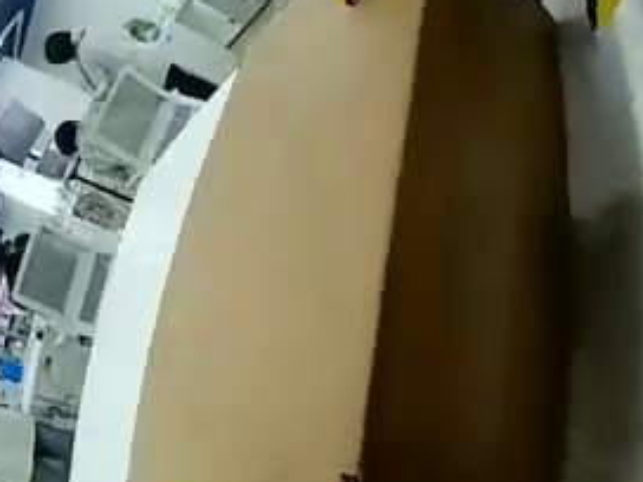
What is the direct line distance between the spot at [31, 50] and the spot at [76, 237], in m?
Approximately 4.584m
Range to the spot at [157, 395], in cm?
Approximately 17.4cm
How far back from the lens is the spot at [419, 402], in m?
Approximately 0.101m
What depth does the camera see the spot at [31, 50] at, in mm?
Approximately 5332mm
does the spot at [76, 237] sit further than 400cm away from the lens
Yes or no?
No
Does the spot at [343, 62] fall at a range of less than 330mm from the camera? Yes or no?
Yes
